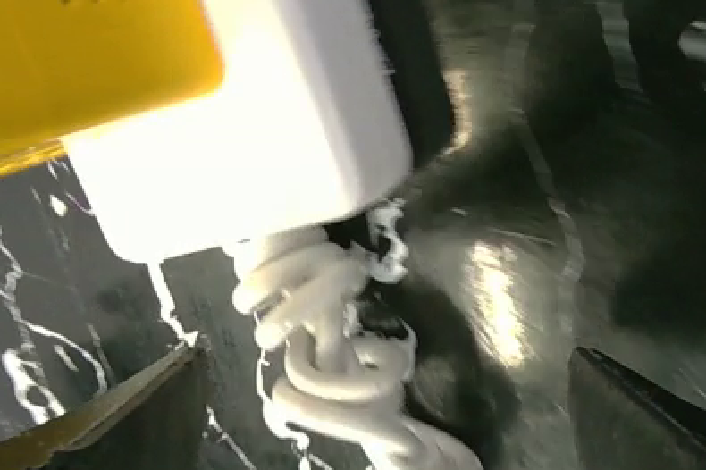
<question>remaining end effector advance to the yellow cube adapter? (in centimetres)</question>
<answer>1.0 centimetres.</answer>
<question>Left or right of the gripper: the yellow cube adapter?</question>
<answer>Left.</answer>
